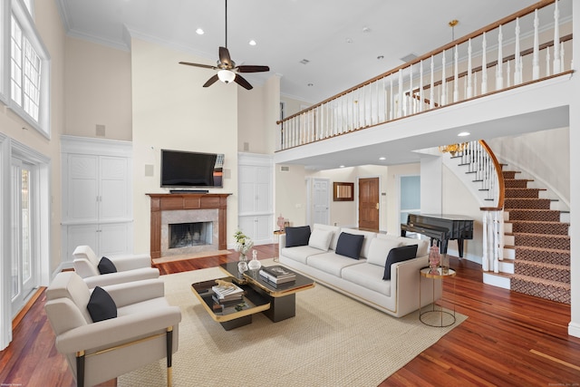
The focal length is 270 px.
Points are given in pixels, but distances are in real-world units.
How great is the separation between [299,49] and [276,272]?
18.2 feet

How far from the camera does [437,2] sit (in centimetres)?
481

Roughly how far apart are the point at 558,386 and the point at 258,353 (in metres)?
2.37

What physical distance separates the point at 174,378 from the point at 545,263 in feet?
17.0

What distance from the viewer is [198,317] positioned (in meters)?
3.19

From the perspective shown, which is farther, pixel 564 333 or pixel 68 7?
pixel 68 7

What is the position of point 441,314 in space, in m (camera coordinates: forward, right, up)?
(3.04, 1.72, -1.38)

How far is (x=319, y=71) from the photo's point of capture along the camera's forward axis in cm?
761

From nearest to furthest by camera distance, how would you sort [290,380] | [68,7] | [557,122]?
[290,380]
[557,122]
[68,7]

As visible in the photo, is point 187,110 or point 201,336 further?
point 187,110

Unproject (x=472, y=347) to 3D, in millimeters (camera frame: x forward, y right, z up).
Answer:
(2559, 1740, -1468)

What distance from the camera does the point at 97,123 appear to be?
594cm

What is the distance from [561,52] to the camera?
3008 mm

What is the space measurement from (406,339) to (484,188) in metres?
4.23

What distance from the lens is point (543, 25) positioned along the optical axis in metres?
5.34

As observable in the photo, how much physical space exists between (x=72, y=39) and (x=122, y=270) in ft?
17.7

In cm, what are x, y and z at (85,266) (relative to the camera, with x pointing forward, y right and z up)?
(281, -214, -77)

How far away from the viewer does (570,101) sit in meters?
2.76

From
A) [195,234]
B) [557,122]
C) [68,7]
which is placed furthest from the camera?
[195,234]

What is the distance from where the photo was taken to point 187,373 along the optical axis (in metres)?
2.20

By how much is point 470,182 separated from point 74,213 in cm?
820

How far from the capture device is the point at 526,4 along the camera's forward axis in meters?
4.80

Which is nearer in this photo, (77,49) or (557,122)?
(557,122)
